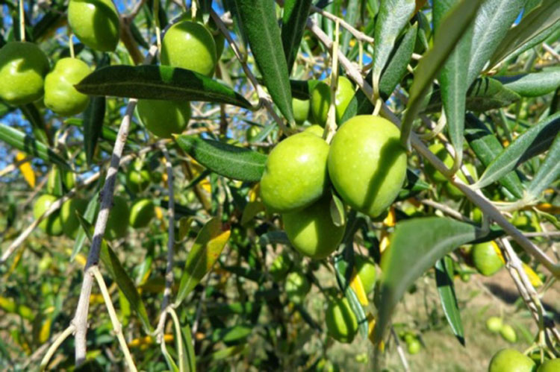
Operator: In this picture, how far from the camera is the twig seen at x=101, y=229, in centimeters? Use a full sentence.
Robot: The depth at the twig seen at x=101, y=229 is 15.6 centimeters.
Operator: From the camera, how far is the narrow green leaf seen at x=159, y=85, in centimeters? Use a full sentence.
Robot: The depth at the narrow green leaf seen at x=159, y=85 is 14.5 centimeters.
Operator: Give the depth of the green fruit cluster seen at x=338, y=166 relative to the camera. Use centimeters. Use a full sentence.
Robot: In camera coordinates, the green fruit cluster seen at x=338, y=166 has a depth of 13.0 centimeters.
